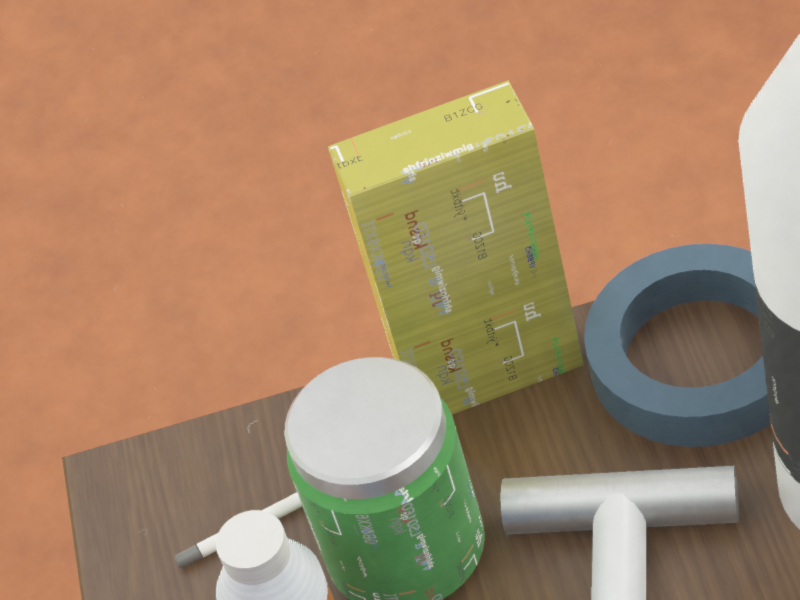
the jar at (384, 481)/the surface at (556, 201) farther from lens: the surface at (556, 201)
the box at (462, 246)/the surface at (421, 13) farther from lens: the surface at (421, 13)
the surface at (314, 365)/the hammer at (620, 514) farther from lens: the surface at (314, 365)
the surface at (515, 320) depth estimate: 1089mm
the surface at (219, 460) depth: 1135mm
